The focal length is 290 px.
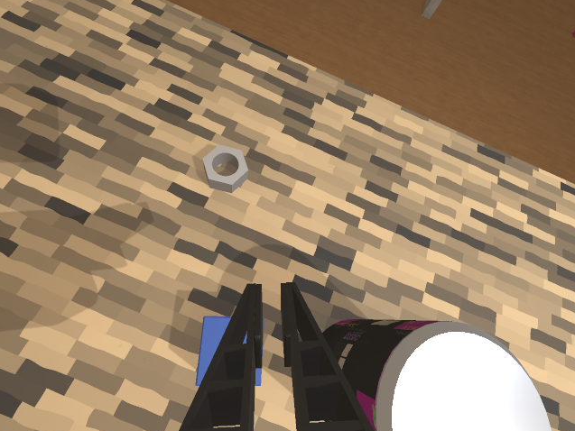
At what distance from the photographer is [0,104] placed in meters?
0.227

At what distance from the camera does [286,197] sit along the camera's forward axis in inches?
9.76

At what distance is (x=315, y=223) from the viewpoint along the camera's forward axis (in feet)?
0.804

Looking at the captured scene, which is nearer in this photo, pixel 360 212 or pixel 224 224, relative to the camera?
pixel 224 224

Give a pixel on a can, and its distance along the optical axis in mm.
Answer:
[440,389], 113 mm

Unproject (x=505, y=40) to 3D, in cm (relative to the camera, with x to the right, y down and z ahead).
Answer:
(145.0, -117.0, 195.6)

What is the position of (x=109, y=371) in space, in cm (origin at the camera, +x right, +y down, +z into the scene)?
(-11.4, 10.0, 18.4)

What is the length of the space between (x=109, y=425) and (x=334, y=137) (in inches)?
10.79

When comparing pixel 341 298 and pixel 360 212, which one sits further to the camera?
pixel 360 212

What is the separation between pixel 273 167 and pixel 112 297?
15.7 cm

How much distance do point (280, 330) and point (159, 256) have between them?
0.104m

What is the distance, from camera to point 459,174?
0.292 m

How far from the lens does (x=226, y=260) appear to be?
0.221 metres

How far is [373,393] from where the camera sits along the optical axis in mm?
114

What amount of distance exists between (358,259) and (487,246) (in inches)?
5.01

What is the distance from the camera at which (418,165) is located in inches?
11.25

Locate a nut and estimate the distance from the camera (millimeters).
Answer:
(225,158), 240 millimeters

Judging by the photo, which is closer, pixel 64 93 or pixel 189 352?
pixel 189 352

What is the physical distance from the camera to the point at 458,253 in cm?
26.2
